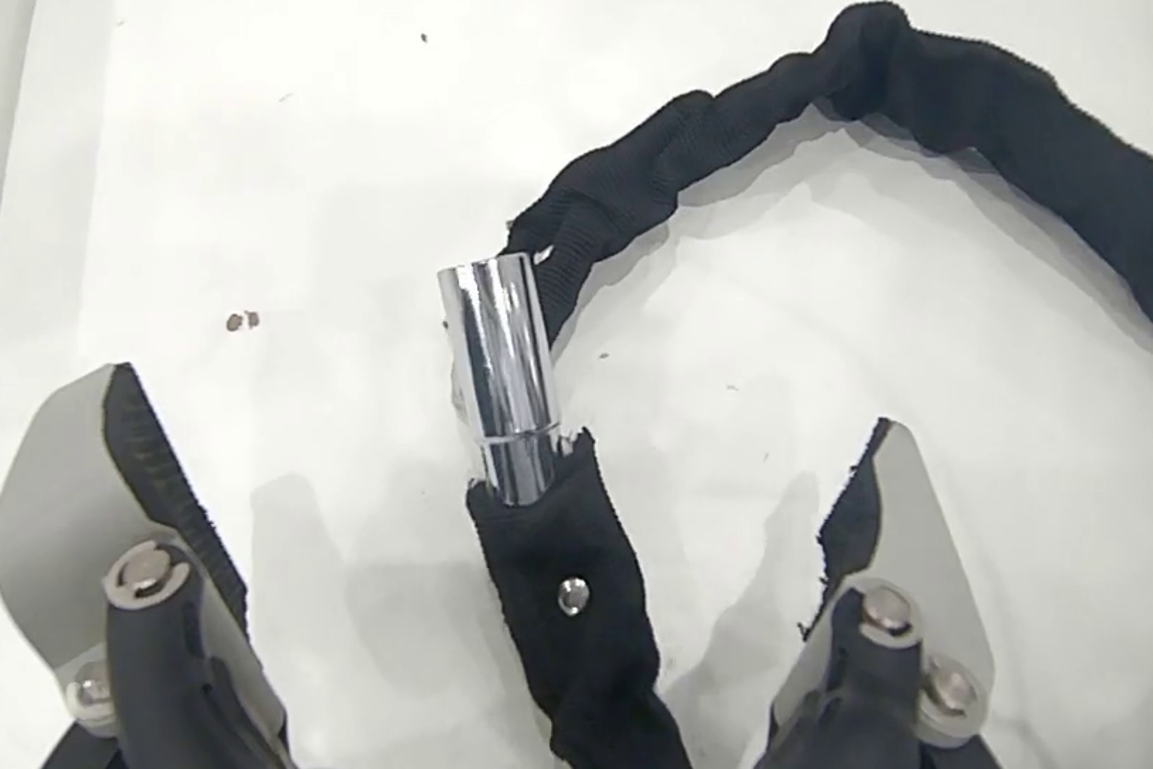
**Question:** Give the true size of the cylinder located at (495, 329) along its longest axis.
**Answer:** approx. 4.7 cm

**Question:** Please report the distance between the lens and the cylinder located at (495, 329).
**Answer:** approx. 13.1 cm

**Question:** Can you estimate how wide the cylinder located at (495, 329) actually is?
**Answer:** approx. 1.9 cm

